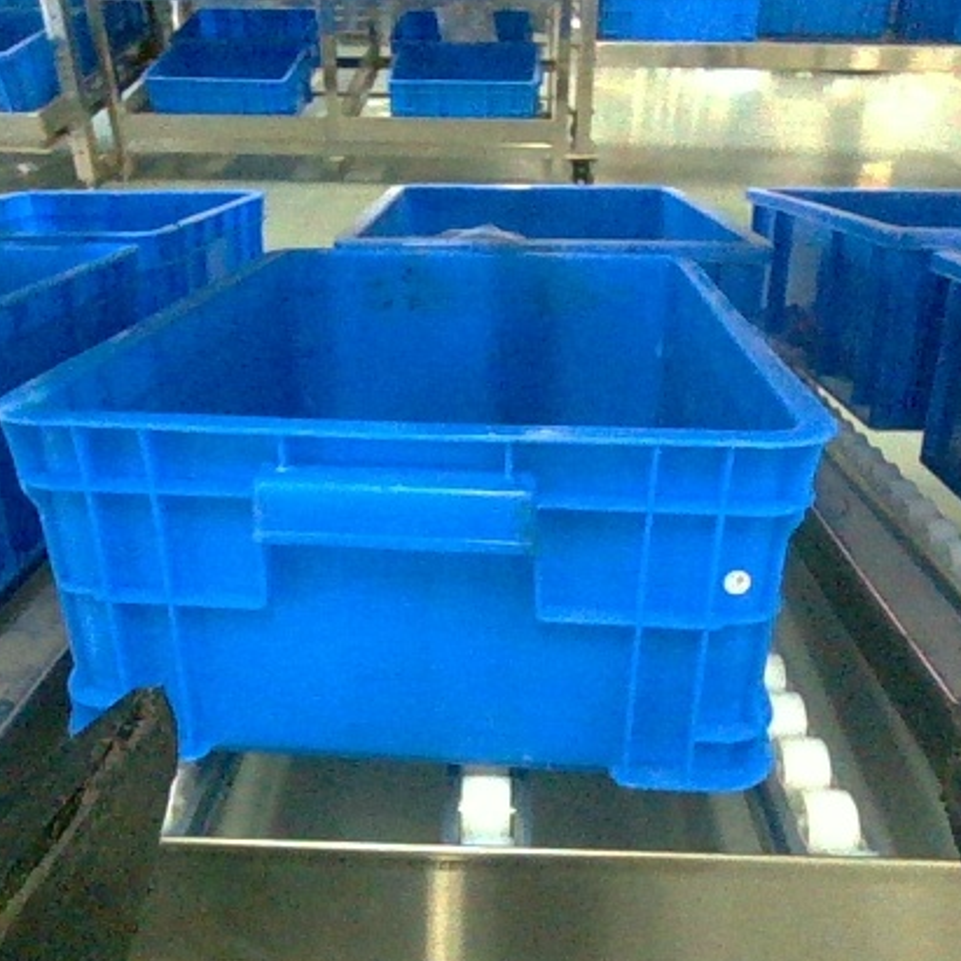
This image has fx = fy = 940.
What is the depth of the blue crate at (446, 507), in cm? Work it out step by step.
True size: about 29.3 cm
Edges: (21, 479), (791, 531)
Apparent size = sqrt((791 - 21)^2 + (531 - 479)^2) = 772 px
Distance = focal length * true size / apparent size = 940 * 29.3 / 772 = 35.7 cm
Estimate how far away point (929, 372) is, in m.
0.77
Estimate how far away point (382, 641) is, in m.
0.38
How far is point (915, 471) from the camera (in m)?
0.81
